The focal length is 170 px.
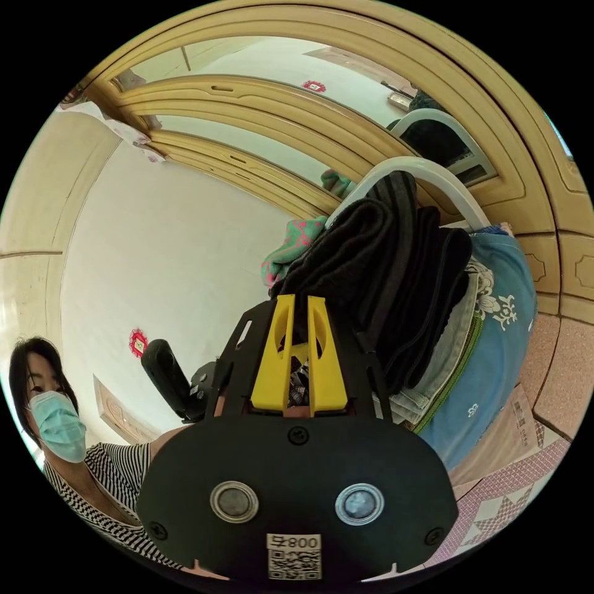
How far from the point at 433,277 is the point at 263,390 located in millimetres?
189

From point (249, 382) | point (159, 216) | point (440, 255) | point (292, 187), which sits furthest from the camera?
point (159, 216)

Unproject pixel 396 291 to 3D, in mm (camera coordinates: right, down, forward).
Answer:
(101, -11, 164)

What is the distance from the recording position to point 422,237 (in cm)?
16.5

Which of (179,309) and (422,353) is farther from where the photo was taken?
(179,309)

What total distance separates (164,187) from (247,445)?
1465 millimetres

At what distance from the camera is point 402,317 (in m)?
0.171

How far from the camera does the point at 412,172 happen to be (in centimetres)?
17.3

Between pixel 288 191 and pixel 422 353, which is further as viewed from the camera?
pixel 288 191

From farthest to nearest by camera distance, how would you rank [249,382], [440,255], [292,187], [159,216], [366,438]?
[159,216] → [292,187] → [440,255] → [249,382] → [366,438]

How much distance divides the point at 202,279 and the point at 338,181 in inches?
34.35

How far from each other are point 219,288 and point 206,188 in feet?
2.141

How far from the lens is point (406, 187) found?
161 millimetres

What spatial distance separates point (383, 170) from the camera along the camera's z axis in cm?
20.4

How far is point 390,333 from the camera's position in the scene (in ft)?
0.571

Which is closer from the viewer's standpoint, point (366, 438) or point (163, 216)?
point (366, 438)

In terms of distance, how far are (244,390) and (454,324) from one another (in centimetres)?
24.3

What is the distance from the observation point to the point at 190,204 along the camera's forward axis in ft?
2.833

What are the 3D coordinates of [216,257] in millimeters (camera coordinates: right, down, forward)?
(-484, -256, 917)

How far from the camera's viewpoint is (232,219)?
910mm

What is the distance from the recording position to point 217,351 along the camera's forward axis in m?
0.961

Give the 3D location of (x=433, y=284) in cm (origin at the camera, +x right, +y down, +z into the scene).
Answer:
(14.0, -1.8, 14.9)

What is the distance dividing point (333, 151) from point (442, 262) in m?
0.401
